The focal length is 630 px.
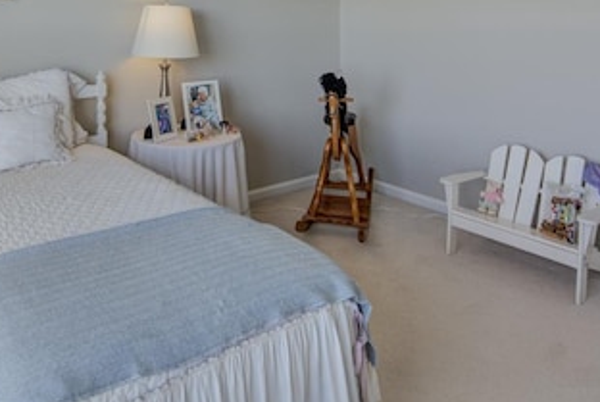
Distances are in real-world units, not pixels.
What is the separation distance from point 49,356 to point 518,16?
11.0 feet

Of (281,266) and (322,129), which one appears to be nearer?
(281,266)

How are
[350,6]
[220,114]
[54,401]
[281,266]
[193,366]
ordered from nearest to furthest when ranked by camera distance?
[54,401], [193,366], [281,266], [220,114], [350,6]

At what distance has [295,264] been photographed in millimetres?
1833

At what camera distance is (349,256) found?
3.70 m

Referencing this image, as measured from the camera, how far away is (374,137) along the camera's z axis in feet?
15.8

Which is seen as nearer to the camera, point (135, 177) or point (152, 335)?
point (152, 335)

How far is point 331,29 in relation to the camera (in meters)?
4.76

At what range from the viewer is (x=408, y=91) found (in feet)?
14.7

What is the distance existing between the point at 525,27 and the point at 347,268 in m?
1.74

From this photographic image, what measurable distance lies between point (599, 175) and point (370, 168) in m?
1.57

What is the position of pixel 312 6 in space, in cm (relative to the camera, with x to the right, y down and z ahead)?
(8, -143, 459)

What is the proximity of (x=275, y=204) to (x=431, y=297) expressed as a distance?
1607 millimetres

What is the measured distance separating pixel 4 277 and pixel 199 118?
2.31 meters

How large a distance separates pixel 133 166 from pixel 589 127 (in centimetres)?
243

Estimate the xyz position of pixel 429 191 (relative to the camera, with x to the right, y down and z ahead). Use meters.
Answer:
(0.90, -0.07, 4.52)

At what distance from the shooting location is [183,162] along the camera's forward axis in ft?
11.4

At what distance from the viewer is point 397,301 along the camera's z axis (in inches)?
125

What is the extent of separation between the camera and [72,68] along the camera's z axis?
3431 millimetres

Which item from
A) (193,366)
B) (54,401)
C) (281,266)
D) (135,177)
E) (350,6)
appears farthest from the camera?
(350,6)

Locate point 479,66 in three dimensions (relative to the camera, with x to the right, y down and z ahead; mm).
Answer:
(1113, -848, 4031)

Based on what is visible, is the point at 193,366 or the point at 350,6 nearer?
the point at 193,366

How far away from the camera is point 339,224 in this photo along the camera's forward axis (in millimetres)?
3972
